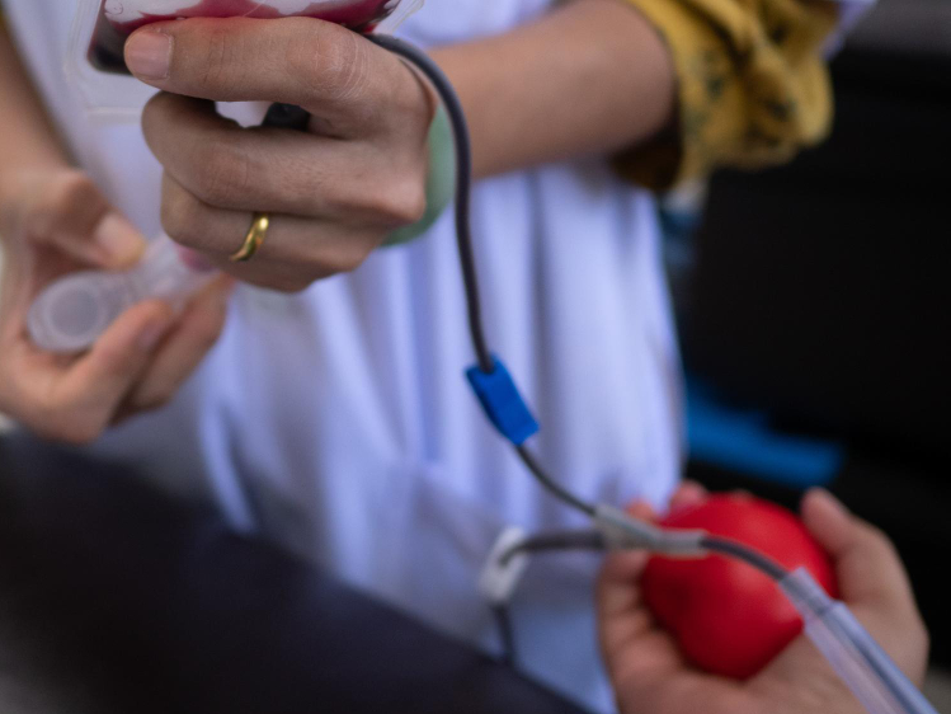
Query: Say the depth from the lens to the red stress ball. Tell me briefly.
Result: Somewhere near 0.440m.
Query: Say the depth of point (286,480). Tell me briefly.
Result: Somewhere near 0.576m.
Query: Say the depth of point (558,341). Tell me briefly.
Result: Somewhere near 0.544m.
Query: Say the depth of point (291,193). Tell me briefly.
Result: Somewhere near 0.375m.
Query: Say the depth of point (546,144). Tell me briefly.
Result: Somewhere near 0.482m.
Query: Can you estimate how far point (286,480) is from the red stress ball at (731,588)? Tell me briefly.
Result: Roughly 0.207m in a straight line.
